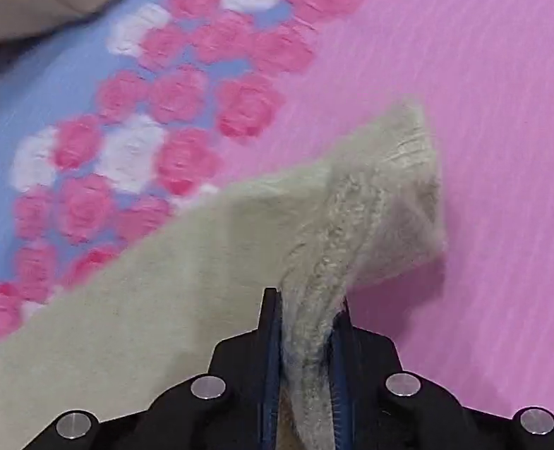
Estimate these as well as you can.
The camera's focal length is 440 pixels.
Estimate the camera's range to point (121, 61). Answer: About 19.0 centimeters from the camera.
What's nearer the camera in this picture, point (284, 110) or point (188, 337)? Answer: Point (188, 337) is closest.
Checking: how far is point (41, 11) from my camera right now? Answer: I'd say 22.3 centimeters.
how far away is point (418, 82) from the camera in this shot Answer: That's 14.5 centimeters.
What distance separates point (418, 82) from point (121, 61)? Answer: Best guess: 13.7 centimeters.
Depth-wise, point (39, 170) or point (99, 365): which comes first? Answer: That's point (99, 365).
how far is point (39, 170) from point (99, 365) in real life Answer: Approximately 9.8 centimeters.
